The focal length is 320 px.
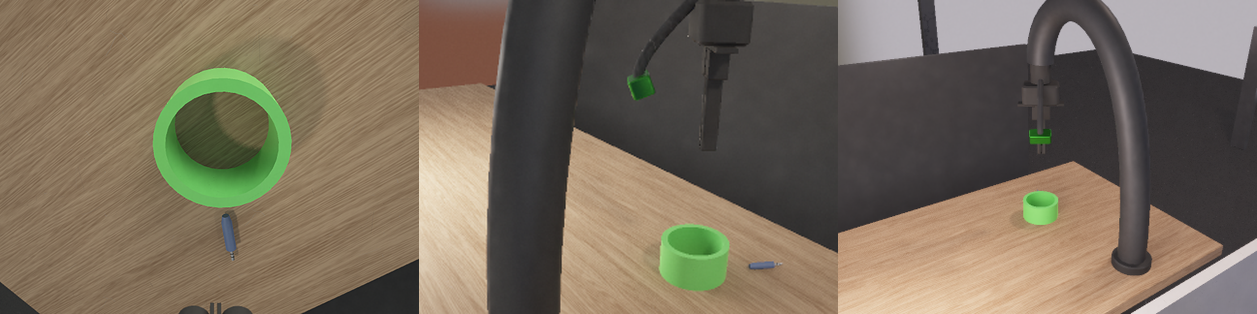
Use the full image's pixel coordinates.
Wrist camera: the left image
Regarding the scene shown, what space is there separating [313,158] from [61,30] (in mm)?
219

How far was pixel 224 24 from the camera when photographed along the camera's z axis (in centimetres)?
22.8

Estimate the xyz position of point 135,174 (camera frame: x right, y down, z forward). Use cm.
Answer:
(-6.4, 1.5, 27.7)

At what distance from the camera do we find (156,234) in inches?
11.86

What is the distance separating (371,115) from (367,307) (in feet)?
1.68

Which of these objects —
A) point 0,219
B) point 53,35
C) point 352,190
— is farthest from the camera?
point 0,219

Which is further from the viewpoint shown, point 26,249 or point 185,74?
point 26,249

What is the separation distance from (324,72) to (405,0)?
6.8 centimetres

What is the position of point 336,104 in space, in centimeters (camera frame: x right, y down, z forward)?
(9.8, -4.1, 24.7)

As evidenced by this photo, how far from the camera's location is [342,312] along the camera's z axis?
632 mm

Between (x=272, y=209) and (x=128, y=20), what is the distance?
0.636ft

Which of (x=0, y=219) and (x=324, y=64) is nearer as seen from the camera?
(x=324, y=64)

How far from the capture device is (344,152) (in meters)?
0.26

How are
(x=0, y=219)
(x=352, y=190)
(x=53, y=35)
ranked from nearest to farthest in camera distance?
(x=53, y=35), (x=352, y=190), (x=0, y=219)

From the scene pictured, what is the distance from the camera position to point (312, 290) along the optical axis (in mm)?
322

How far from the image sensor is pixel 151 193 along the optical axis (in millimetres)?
284

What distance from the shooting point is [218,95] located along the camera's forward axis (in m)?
0.25

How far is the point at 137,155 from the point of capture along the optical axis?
27.0cm

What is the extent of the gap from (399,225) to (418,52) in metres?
0.15

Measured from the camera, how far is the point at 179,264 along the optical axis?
0.31m

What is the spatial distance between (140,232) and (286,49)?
8.06 inches

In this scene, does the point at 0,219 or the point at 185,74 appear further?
the point at 0,219

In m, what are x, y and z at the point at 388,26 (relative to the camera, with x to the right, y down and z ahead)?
(0.126, -0.092, 0.225)
